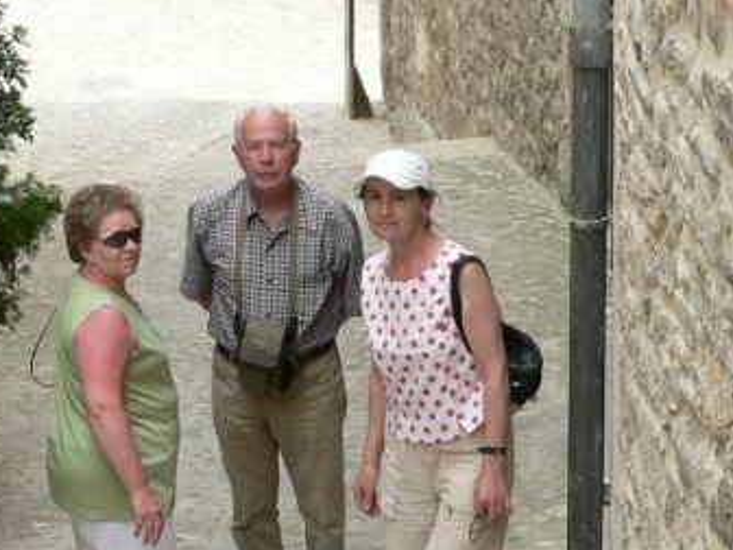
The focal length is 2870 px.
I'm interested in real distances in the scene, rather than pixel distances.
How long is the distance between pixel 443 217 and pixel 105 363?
577 cm

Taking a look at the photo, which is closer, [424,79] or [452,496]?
[452,496]

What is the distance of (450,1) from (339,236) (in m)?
8.51

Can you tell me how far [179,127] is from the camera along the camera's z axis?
16.7 metres

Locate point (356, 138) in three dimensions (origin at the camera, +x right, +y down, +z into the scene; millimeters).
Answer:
(-58, -813, 17131)

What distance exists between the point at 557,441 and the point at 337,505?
6.23ft

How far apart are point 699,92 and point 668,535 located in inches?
38.6

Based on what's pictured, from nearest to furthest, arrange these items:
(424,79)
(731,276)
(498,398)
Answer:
(731,276)
(498,398)
(424,79)

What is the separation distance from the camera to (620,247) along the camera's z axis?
6227mm

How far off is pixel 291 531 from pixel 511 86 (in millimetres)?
5180

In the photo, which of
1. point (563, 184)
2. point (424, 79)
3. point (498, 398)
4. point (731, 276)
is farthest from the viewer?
point (424, 79)

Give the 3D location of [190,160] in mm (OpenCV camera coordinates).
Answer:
(-932, -608, 15219)

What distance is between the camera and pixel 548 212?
474 inches

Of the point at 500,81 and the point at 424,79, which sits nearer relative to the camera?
the point at 500,81

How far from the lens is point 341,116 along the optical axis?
59.3 ft

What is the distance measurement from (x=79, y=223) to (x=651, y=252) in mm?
1357

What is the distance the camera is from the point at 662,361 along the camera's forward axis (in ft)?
18.4

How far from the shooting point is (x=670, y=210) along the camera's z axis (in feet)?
17.8

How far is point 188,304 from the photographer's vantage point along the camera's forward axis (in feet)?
36.5

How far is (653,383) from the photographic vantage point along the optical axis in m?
5.73

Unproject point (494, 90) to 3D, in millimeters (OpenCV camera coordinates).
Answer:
(611, -883, 13784)

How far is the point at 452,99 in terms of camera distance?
15.3 metres

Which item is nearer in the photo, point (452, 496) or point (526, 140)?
point (452, 496)
